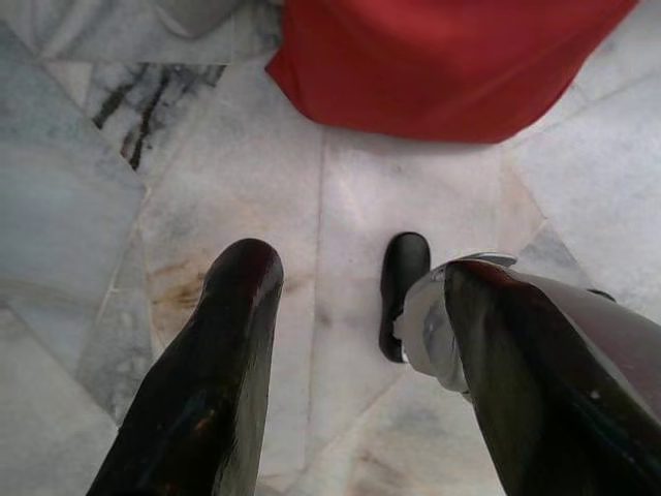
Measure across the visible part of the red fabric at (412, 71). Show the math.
Real span ≈ 38.5 cm
Edges: (269, 71), (576, 71)
Apparent span = 576 − 269 = 307 px
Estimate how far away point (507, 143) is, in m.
0.61
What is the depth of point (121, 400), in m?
0.66
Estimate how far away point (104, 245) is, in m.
0.63
